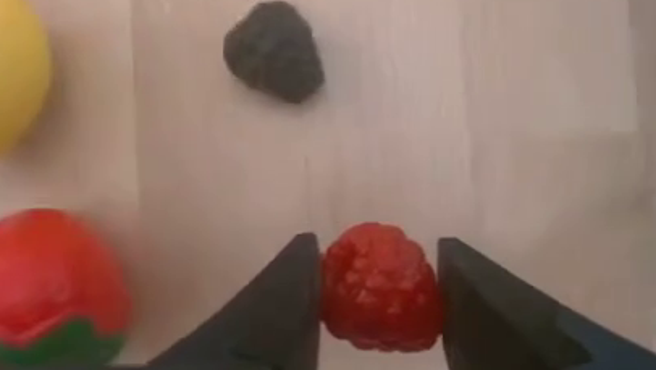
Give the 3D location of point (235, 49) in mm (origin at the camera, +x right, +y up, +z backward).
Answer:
(-23, 34, -132)

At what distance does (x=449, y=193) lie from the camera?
5.84 inches

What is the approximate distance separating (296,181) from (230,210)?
0.02 m

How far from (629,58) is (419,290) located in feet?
0.34

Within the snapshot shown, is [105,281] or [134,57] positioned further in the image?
[134,57]

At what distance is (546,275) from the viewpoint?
0.15 meters

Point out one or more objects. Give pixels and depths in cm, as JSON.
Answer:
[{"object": "knobbly dark berry", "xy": [273, 50], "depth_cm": 13.0}, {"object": "bumpy red raspberry", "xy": [378, 288], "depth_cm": 9.4}, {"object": "seamed tomato", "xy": [21, 286], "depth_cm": 10.8}]

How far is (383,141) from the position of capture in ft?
0.49

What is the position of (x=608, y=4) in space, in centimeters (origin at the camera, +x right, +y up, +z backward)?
(8.1, 5.2, -15.2)

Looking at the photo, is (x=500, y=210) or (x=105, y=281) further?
(x=500, y=210)

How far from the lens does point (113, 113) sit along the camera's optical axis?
14.9 centimetres

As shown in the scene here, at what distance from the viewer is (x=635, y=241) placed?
14.8 centimetres

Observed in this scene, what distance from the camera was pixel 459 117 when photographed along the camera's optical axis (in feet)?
0.49

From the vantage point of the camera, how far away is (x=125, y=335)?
0.420 feet

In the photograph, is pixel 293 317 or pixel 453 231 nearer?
pixel 293 317

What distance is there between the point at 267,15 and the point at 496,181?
7.7 cm

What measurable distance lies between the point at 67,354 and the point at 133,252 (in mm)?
39

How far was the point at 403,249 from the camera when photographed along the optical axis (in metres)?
0.10
